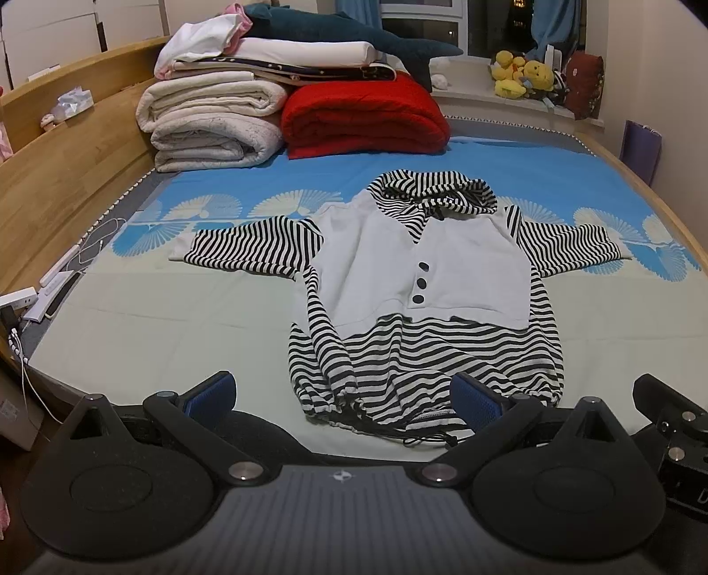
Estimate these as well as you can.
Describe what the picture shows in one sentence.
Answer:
A black gripper is in front of a bed where a white hooded top with black-and-white stripes is spread out, with folded bedding stacked behind it and plush toys by the window.
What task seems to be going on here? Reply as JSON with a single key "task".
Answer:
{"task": "folding a striped and white hooded top laid out on a bed"}
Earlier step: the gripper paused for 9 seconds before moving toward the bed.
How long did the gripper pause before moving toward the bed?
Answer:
The gripper paused for 9 seconds.
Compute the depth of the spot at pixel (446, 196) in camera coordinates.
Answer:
31.1 inches
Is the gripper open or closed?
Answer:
Open
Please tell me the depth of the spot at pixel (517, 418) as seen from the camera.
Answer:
3.1 inches
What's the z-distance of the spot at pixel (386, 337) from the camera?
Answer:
20.4 inches
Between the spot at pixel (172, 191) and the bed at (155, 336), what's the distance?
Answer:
27.7 inches
